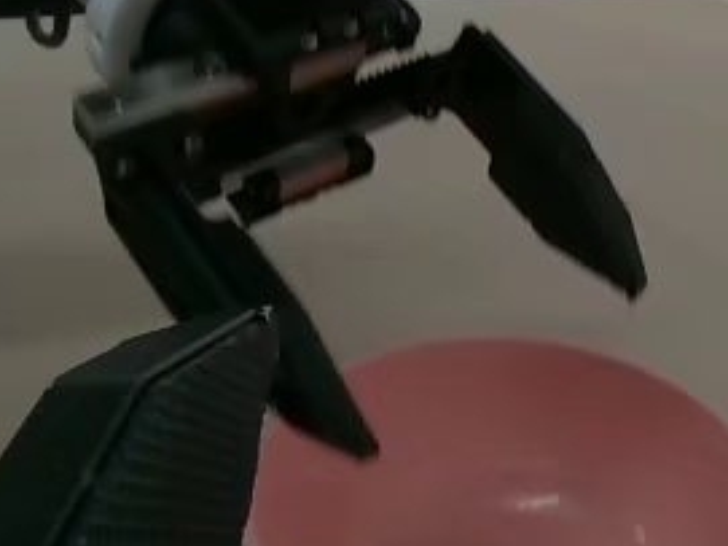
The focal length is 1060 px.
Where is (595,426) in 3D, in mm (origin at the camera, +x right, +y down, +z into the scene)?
(70, 46, 315)

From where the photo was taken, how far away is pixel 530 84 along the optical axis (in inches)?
9.86

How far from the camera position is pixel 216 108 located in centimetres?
22.4

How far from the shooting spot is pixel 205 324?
9.4 centimetres

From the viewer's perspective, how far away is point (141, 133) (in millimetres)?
221

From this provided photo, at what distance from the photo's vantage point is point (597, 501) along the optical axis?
12.16 inches

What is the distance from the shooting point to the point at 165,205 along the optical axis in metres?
0.226

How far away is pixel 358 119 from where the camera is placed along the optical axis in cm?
25.1

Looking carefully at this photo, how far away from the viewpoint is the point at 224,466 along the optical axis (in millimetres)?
90

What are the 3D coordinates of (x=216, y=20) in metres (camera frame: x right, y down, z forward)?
(-0.029, -0.050, 0.216)

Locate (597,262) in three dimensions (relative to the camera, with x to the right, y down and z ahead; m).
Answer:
(0.059, -0.003, 0.262)

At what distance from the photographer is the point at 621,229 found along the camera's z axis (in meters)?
0.255

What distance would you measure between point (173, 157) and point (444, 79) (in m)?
0.071
